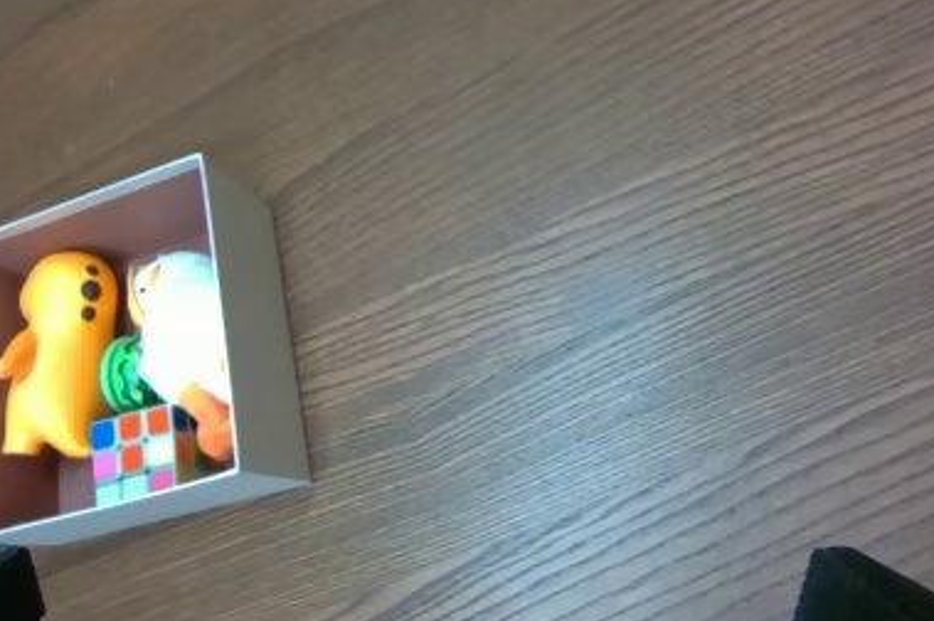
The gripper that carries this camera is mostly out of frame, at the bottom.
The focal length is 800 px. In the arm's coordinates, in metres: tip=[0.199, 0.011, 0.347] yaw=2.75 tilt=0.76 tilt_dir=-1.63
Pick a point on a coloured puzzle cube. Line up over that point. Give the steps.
Coloured puzzle cube: at (146, 439)
Where the gripper would land: (606, 545)
Offset right in the image ≈ -0.257 m
Offset up in the image ≈ 0.056 m
Image right, in the arm's axes = (cos(yaw), sin(yaw)) = (cos(2.75), sin(2.75)) = (-0.924, 0.382)
Image up, in the arm's axes = (-sin(yaw), cos(yaw)) = (-0.382, -0.924)
Move = offset right * image right + offset up * image up = -0.257 * (-0.924, 0.382) + 0.056 * (-0.382, -0.924) = (0.216, -0.150) m
New position = tip + move = (0.199, 0.011) + (0.216, -0.150) = (0.415, -0.139) m
Length of the move = sqrt(0.216^2 + (-0.150)^2) = 0.263 m
Lined up before the move (within 0.02 m)? 0.263 >= 0.02, so no
